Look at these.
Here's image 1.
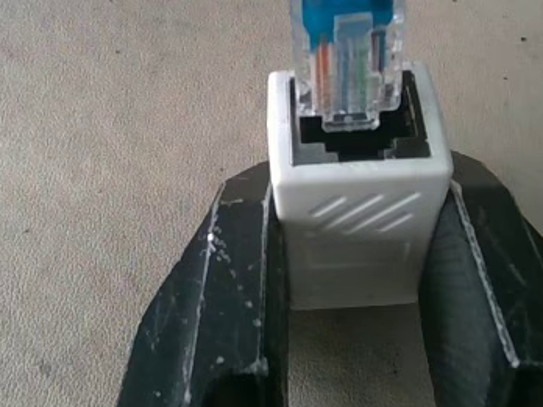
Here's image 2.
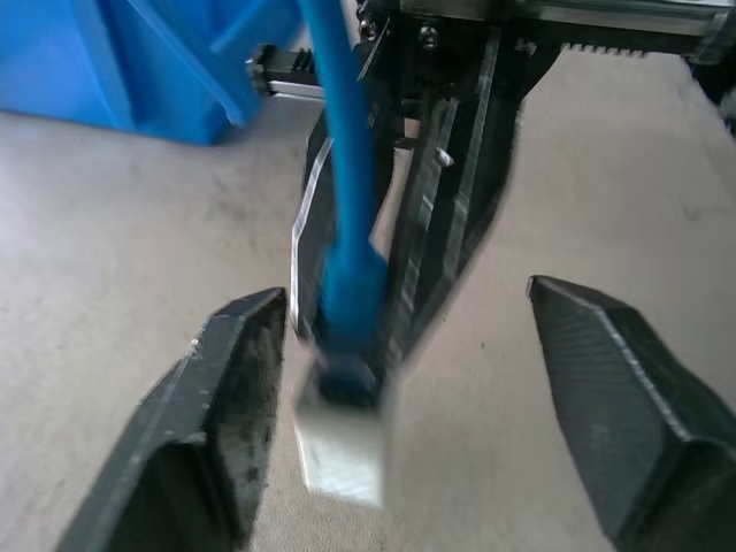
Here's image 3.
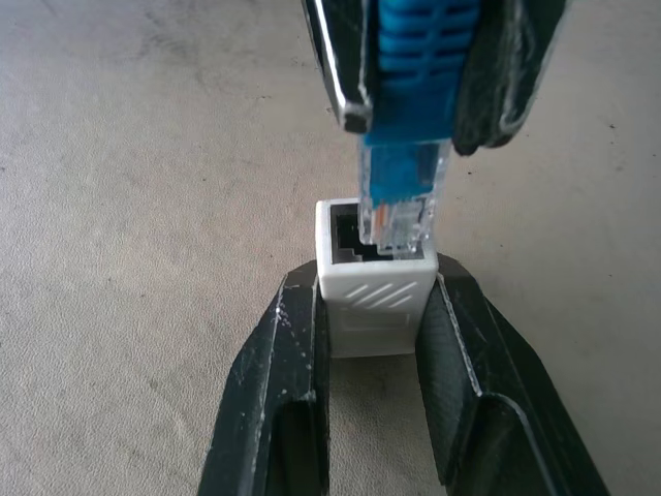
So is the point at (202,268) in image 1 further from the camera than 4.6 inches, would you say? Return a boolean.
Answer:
False
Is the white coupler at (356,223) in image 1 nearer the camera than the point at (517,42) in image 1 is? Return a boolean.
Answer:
True
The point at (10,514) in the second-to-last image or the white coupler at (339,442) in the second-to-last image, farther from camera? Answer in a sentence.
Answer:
Of the point at (10,514) in the second-to-last image and the white coupler at (339,442) in the second-to-last image, the one with the larger depth is the point at (10,514) in the second-to-last image.
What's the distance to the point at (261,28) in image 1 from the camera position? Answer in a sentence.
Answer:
Relative to the camera, the point at (261,28) in image 1 sits at a depth of 5 inches.
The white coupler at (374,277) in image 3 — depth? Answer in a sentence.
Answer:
From where the picture was taken, the white coupler at (374,277) in image 3 is about 3 inches away.
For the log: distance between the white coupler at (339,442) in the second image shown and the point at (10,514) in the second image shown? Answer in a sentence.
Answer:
The direct distance between the white coupler at (339,442) in the second image shown and the point at (10,514) in the second image shown works out to 4 inches.
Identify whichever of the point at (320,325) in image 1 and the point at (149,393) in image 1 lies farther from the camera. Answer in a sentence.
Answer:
Between the point at (320,325) in image 1 and the point at (149,393) in image 1, the greater distance from the camera belongs to the point at (320,325) in image 1.
